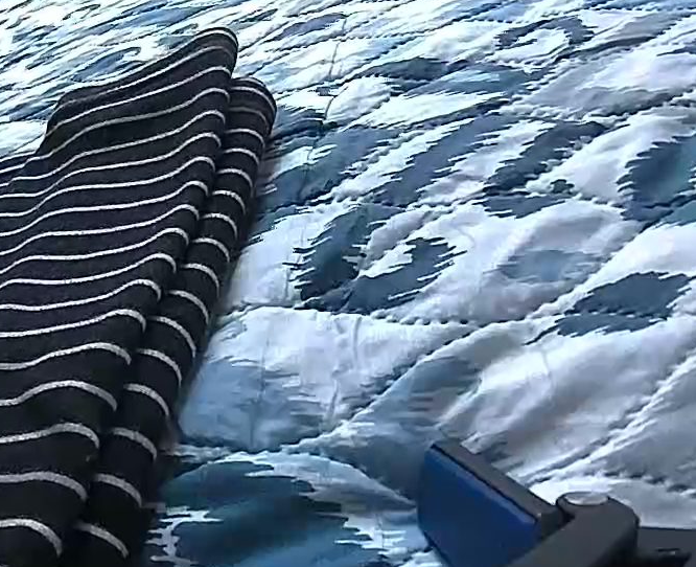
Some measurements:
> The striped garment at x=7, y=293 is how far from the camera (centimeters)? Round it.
Roughly 20 cm from the viewpoint.
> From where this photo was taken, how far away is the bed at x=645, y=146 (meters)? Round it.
It's about 0.21 m away.
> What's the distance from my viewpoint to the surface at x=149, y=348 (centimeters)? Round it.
I'd say 18 cm.
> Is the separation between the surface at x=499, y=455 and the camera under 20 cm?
Yes
